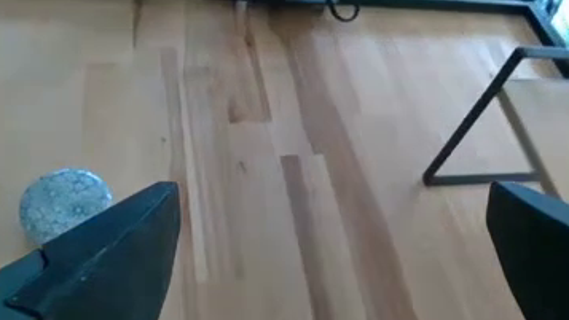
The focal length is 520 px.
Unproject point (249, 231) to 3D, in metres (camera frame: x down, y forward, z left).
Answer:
(0.059, 0.443, 0.029)

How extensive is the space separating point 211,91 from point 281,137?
8.5 cm

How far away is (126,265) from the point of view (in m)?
0.08

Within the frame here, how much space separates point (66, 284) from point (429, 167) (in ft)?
1.53

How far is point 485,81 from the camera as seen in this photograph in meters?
0.62

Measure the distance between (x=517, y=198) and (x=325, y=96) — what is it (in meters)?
0.46

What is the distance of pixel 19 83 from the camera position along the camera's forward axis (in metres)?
0.47

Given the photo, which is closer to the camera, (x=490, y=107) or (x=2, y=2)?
(x=2, y=2)

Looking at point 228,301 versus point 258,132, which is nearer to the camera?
point 228,301

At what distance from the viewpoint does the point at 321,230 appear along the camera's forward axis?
18.04 inches

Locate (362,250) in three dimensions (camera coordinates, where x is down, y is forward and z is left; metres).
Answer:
(0.078, 0.457, -0.068)

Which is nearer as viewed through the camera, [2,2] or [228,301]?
[228,301]

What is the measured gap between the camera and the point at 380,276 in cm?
44.8

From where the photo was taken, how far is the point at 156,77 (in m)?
0.51

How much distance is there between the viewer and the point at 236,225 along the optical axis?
0.44 m

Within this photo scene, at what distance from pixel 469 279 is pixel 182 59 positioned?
34.7cm

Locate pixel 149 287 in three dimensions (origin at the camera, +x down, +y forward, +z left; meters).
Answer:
(0.022, 0.092, 0.023)

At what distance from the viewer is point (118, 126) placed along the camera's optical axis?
46.9 centimetres

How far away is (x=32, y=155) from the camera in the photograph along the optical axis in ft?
1.43

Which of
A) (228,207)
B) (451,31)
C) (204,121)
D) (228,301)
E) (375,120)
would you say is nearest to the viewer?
(228,301)

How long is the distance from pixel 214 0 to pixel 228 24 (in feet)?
0.13

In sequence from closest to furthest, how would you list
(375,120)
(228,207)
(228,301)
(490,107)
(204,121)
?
(228,301) → (228,207) → (204,121) → (375,120) → (490,107)

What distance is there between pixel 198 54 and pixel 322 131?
0.504 ft
